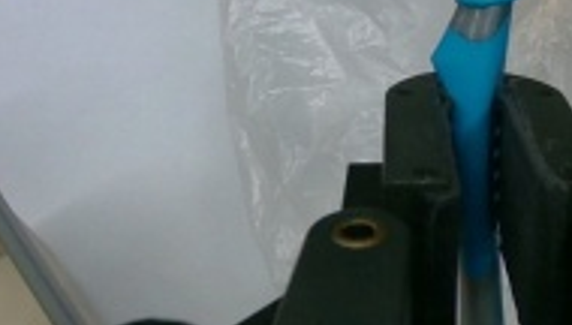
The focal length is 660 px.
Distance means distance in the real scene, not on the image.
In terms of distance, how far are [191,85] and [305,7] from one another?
0.335ft

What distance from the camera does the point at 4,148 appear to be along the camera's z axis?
34.3 cm

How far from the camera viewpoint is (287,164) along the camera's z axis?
24.6cm

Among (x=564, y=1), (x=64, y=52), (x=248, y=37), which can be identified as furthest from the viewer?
(x=64, y=52)

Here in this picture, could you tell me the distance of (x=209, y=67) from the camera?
0.347 metres

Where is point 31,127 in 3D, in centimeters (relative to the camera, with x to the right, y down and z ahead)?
(-12.1, -1.8, 34.7)

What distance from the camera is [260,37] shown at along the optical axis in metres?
0.262

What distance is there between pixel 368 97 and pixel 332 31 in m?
0.033

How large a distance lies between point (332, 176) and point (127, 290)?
111 millimetres

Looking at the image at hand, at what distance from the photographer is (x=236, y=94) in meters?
0.263

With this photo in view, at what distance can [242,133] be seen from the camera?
26.2 cm

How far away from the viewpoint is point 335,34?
25.2cm

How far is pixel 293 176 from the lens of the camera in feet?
0.803

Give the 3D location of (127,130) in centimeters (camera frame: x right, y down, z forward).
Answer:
(-7.4, -1.6, 33.7)

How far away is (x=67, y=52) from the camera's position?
1.207 feet

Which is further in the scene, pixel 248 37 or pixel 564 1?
pixel 248 37

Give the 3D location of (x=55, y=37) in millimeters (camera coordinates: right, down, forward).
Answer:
(-121, -68, 374)

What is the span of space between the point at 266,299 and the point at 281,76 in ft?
0.306

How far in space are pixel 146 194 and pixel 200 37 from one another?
0.299 ft

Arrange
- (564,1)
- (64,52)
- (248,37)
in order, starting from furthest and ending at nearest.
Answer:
(64,52) → (248,37) → (564,1)

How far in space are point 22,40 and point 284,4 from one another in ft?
0.588

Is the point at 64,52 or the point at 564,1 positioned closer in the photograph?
the point at 564,1
